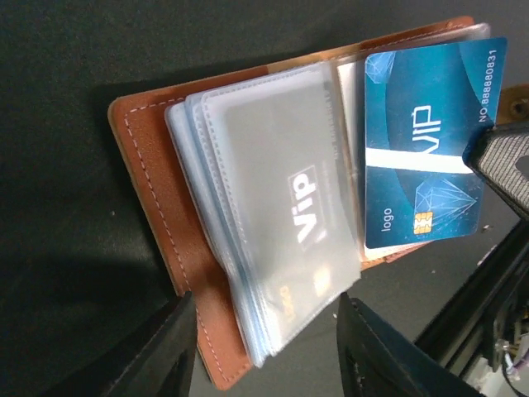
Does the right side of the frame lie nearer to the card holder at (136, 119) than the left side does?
No
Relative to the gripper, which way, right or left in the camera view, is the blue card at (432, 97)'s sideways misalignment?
Right
